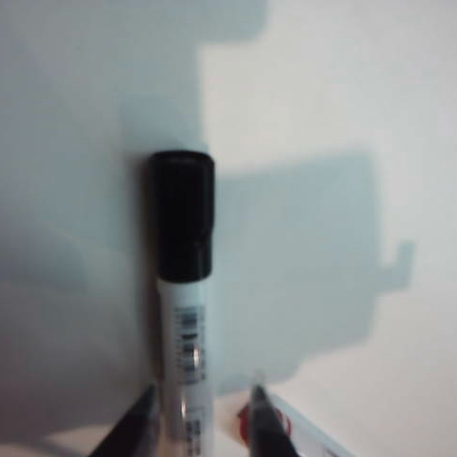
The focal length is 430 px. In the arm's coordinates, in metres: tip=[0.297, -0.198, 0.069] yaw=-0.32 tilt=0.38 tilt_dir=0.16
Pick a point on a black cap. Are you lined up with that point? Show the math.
Black cap: pixel (181, 173)
Where the gripper would land: (185, 344)
Offset right in the image ≈ 0.000 m
Offset up in the image ≈ 0.046 m
Image right, in the arm's axes = (cos(yaw), sin(yaw)) = (cos(-0.32), sin(-0.32)) = (0.949, -0.315)
Image up, in the arm's axes = (-sin(yaw), cos(yaw)) = (0.315, 0.949)
Move = offset right · image right + offset up · image up = 0.000 · (0.949, -0.315) + 0.046 · (0.315, 0.949) = (0.014, 0.044) m
Goal = tip + move = (0.297, -0.198) + (0.014, 0.044) = (0.311, -0.154) m
Distance to move = √(0.014² + 0.044²) = 0.046 m
Lined up (within 0.02 m)? 0.046 ≥ 0.02, so no
